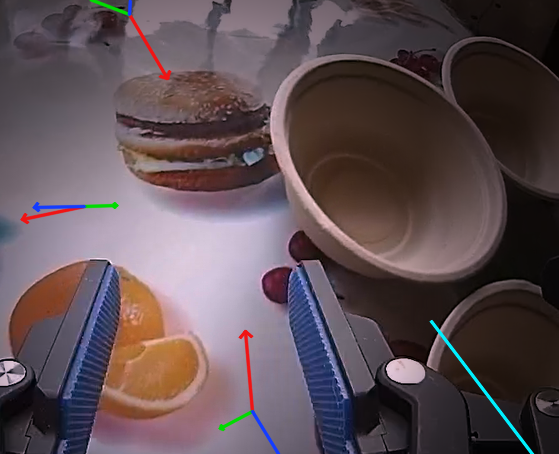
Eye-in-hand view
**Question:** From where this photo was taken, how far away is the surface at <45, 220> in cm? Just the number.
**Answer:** 21.2

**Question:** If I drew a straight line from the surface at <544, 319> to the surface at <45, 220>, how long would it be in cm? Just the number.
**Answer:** 24.7

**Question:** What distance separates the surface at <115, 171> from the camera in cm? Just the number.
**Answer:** 23.6

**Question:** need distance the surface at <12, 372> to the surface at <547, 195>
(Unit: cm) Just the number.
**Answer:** 27.9

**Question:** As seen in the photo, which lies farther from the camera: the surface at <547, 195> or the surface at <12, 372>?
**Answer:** surface at <547, 195>

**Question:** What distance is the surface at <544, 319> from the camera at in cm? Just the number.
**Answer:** 23.6

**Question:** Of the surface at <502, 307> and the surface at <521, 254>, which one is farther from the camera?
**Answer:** surface at <521, 254>

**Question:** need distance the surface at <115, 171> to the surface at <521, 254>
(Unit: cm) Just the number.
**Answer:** 25.1

